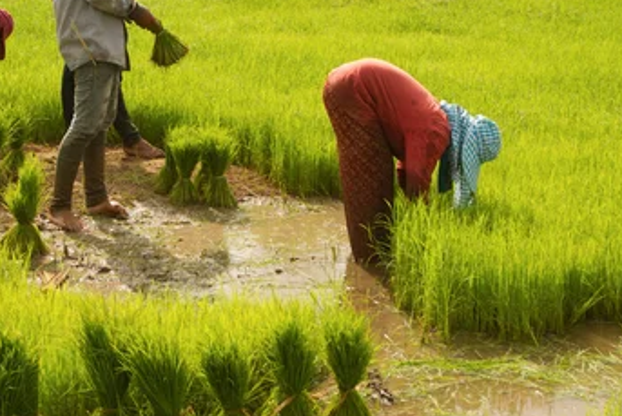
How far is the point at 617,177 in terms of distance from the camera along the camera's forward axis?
5.84m

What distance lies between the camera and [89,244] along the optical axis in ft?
18.1

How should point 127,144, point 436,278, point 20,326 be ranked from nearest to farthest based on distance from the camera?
point 20,326, point 436,278, point 127,144

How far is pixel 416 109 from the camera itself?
15.5ft

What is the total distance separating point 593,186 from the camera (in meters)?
5.69

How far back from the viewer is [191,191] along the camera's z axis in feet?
20.4

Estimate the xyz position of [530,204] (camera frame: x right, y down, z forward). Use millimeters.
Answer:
(969, -17, 5328)

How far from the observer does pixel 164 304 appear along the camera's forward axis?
13.5 feet

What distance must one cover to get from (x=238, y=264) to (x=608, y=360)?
5.70 ft

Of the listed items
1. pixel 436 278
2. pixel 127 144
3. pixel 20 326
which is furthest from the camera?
pixel 127 144

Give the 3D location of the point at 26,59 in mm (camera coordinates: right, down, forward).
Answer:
(-2142, -1117, 8900)

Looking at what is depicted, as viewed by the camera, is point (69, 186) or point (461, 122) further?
point (69, 186)

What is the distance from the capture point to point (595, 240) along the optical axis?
15.8 feet

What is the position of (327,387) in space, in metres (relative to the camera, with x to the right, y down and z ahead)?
(0.05, 0.59, 3.99)

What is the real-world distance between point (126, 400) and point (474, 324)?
5.16 ft

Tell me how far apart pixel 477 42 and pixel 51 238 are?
5.58 meters

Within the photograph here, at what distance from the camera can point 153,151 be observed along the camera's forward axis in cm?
702

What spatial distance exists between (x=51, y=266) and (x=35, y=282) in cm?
33

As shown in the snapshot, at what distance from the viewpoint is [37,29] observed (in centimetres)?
1058

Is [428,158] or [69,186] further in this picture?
[69,186]

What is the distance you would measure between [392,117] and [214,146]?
5.01 ft

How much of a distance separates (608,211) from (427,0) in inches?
311

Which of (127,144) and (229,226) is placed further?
(127,144)
